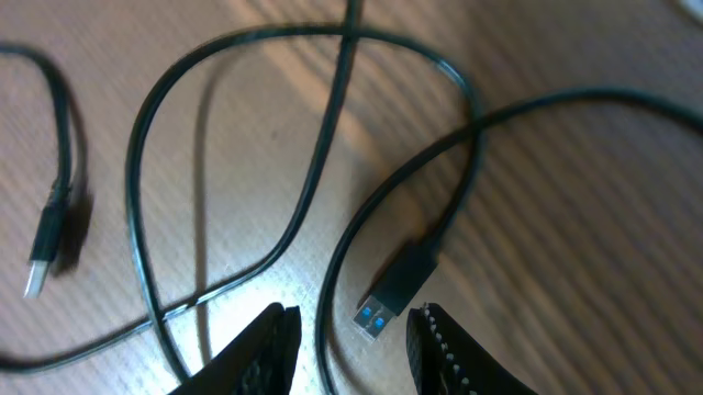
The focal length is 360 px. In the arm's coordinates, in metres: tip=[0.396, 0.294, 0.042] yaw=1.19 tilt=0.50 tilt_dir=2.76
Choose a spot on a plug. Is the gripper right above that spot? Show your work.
Plug: pixel (409, 270)
Spot straight below the gripper: (351, 285)
Offset right in the picture ~ 0.023 m
Offset up in the picture ~ 0.008 m
Picture right, in the arm's axes = (cos(yaw), sin(yaw)) = (cos(1.19), sin(1.19)) = (0.372, 0.928)
Picture up, in the arm's axes = (-sin(yaw), cos(yaw)) = (-0.928, 0.372)
Move = offset right * picture right + offset up * picture up = 0.023 * (0.372, 0.928) + 0.008 * (-0.928, 0.372) = (0.001, 0.024) m
Target = tip + move = (0.396, 0.294) + (0.001, 0.024) = (0.397, 0.318) m
Distance to move = sqrt(0.001**2 + 0.024**2) = 0.024 m
Lined up (within 0.02 m)? 0.024 >= 0.02, so no
